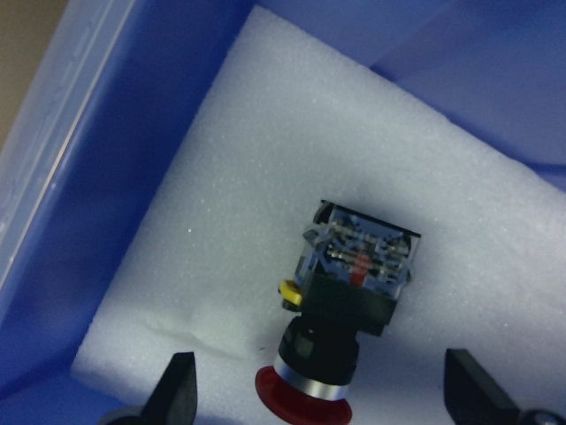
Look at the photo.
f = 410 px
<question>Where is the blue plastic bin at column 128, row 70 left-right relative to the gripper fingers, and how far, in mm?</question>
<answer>60 mm left</answer>
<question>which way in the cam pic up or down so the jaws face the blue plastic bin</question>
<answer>up</answer>
